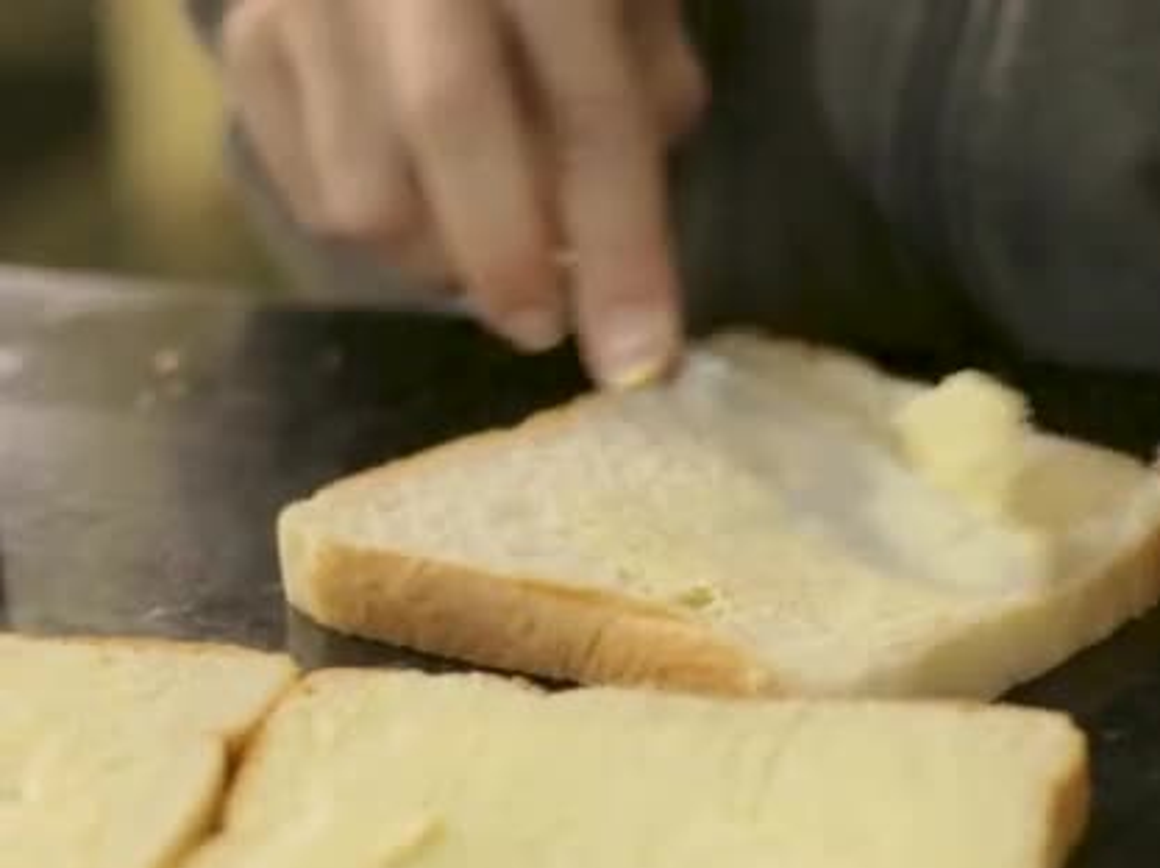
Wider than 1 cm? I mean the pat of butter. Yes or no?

yes

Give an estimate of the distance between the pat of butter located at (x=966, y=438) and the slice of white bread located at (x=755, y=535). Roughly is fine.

approximately 4 cm

